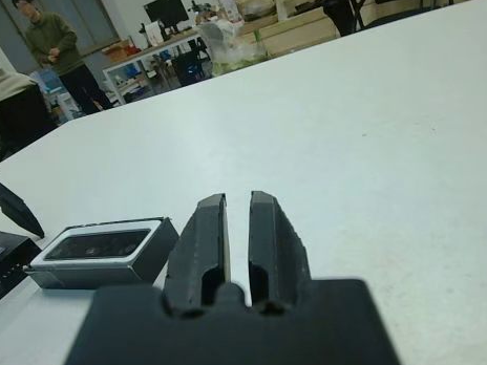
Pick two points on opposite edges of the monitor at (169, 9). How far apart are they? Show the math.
Real size: about 39.2 cm
Opposite edges: (151, 19), (182, 4)
Size in the image = sqrt((182 - 151)^2 + (19 - 4)^2) = 34 px
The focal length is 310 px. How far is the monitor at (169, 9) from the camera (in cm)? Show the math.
Distance = focal length * real size / size in the image = 310 * 39.2 / 34 = 357.4 cm
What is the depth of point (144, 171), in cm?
37.3
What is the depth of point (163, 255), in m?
0.209
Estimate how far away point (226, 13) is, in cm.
262.6
